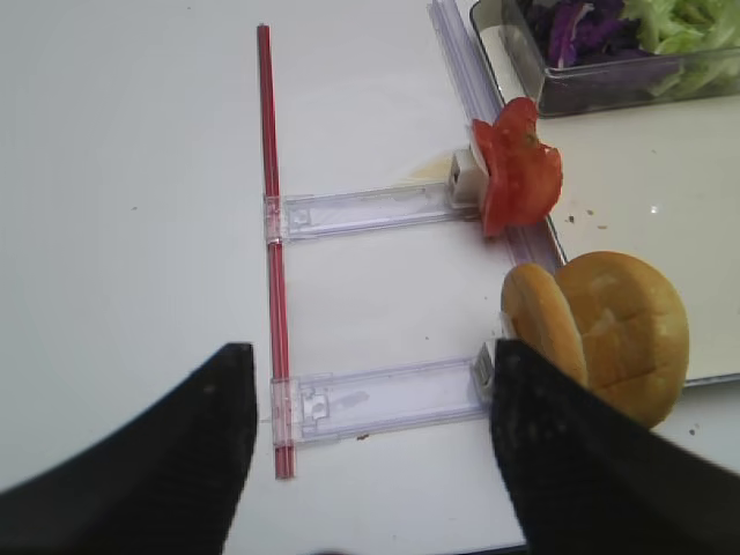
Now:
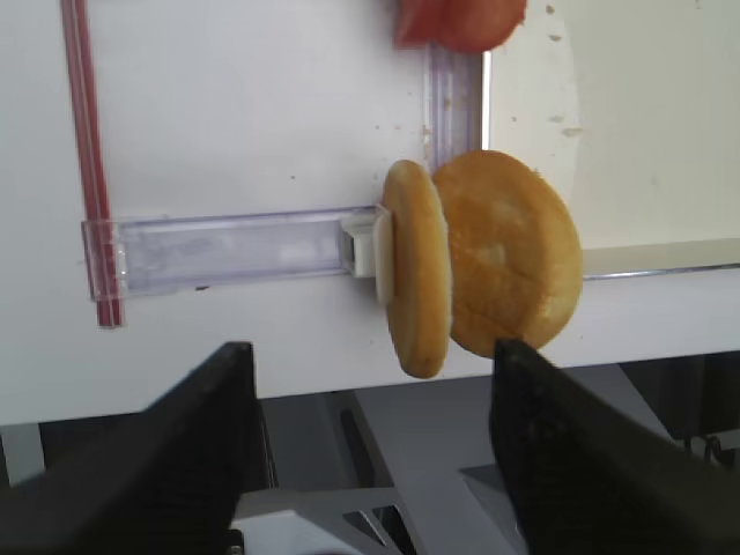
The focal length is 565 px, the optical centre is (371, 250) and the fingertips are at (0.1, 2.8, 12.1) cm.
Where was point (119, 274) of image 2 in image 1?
[294, 423]
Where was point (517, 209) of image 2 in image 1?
[607, 273]
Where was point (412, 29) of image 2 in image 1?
[493, 211]
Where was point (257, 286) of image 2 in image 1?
[407, 431]
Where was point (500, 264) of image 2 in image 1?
[611, 323]
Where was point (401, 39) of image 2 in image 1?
[488, 222]
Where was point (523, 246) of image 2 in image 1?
[623, 294]
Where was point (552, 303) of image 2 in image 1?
[664, 322]
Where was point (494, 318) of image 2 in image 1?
[628, 374]
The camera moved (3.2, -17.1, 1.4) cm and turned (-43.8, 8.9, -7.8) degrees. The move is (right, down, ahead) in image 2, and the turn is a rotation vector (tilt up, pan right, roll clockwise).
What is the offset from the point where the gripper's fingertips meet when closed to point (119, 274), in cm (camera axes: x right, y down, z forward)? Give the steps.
Same point in image 1: (294, 423)
Lens distortion: small
Corrected for the turn = (294, 423) rotated by (43.8, -8.9, 7.8) degrees = (195, -58)
Parallax in y = -58 - 274 = -332 px
Pixels from centre = -58 - 250 = -308 px
Depth = (focal length * move down - pixels from centre * move ahead) / parallax = (565 * (-17.1) - (-308) * 1.4) / (-332) = (-9661.5 - (-431.2)) / (-332) = -9230.3 / (-332) = 27.8 cm
Right of the camera = (x - centre x) * depth / focal length = (119 - 371) * 27.8 / 565 = -12.4 cm
Down from the camera = (y - centre y) * depth / focal length = (274 - 250) * 27.8 / 565 = 1.2 cm
Offset = (right, down, depth) - fingertips = (-12.4, 1.2, 27.8) - (0.1, 2.8, 12.1) = (-12.5, -1.6, 15.7) cm
Between the fingers? no
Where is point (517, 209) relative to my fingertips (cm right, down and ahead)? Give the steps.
Same point in image 1: (607, 273)
Lens distortion: small
Corrected for the turn = (607, 273) rotated by (43.8, -8.9, 7.8) degrees = (586, -192)
Parallax in y = -192 - 209 = -401 px
Pixels from centre = -192 - 250 = -442 px
Depth = (focal length * move down - pixels from centre * move ahead) / parallax = (565 * (-17.1) - (-442) * 1.4) / (-401) = (-9661.5 - (-618.8)) / (-401) = -9042.7 / (-401) = 22.6 cm
Right of the camera = (x - centre x) * depth / focal length = (517 - 371) * 22.6 / 565 = 5.8 cm
Down from the camera = (y - centre y) * depth / focal length = (209 - 250) * 22.6 / 565 = -1.6 cm
Offset = (right, down, depth) - fingertips = (5.8, -1.6, 22.6) - (0.1, 2.8, 12.1) = (5.7, -4.4, 10.5) cm
Between the fingers? no
